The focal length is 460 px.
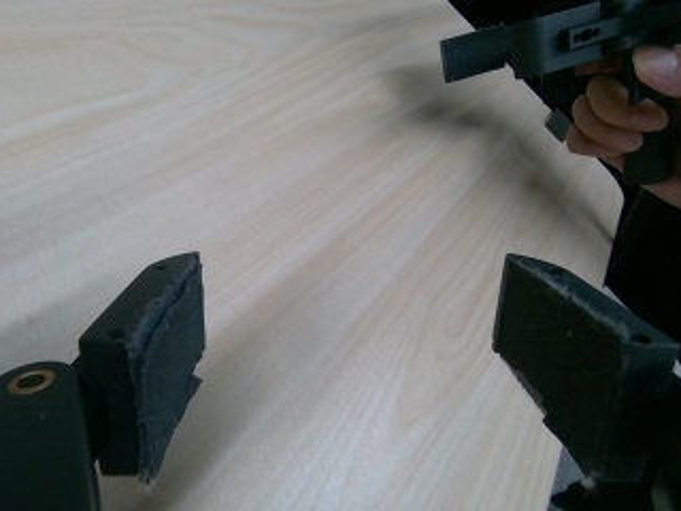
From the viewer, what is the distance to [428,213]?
23.9 centimetres

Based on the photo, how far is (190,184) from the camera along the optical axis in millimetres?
167

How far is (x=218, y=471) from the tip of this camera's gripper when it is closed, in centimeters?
6.4

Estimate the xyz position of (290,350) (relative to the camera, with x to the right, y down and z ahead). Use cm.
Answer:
(-1.7, 3.2, 15.6)

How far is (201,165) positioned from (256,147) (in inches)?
1.15

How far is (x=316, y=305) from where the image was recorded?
0.172 metres

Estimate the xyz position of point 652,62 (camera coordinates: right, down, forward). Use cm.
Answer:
(14.2, -8.8, 21.8)

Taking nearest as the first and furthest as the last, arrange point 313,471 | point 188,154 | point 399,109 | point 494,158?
point 313,471 < point 188,154 < point 399,109 < point 494,158

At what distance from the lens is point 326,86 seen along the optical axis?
246mm

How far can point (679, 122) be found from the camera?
26.5 cm

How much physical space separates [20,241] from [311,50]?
187 mm

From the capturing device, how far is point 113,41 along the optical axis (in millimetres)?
179

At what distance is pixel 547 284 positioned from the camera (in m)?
0.073

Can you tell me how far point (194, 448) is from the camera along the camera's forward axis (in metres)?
0.124

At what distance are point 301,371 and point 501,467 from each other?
91 millimetres

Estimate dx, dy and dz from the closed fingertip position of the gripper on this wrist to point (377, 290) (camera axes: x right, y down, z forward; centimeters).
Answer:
(1.3, 0.7, 7.9)

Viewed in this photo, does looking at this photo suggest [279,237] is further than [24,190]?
Yes

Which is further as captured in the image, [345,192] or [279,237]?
[345,192]

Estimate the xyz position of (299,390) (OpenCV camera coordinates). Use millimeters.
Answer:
(-14, 44, 150)

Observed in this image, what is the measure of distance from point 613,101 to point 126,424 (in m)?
0.285

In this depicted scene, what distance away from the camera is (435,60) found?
1.106ft

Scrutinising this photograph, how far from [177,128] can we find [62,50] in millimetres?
49

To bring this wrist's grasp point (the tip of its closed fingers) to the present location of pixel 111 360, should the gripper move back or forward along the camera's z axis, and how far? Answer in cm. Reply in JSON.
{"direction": "back", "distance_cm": 5.5}

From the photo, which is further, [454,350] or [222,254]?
[454,350]

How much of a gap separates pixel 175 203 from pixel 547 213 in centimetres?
24.8

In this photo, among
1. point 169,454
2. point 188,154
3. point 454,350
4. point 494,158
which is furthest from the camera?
point 494,158

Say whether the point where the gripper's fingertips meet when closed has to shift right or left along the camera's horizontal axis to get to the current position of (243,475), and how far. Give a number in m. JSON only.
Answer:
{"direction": "left", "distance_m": 0.030}
